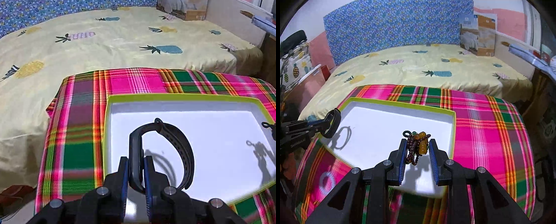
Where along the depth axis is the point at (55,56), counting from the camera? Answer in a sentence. The distance between the lens and the point at (55,56) is 0.486m.
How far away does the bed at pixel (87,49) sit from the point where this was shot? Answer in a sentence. The camera is separated from the bed at pixel (87,49) by 0.529m.
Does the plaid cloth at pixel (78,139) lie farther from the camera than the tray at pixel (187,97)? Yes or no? no
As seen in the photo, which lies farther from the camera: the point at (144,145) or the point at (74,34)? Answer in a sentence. Seen from the camera, of the point at (144,145) and the point at (74,34) the further one is the point at (74,34).
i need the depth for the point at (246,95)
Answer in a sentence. The distance between the lens and the point at (246,95) is 0.290m.
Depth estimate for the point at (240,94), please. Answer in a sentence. The estimated depth of the point at (240,94) from the camera is 0.290m.
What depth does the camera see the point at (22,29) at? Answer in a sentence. The range from the camera to the point at (22,29) is 0.749m.
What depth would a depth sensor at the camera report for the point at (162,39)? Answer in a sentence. Seen from the camera, the point at (162,39) lies at a depth of 0.662m.
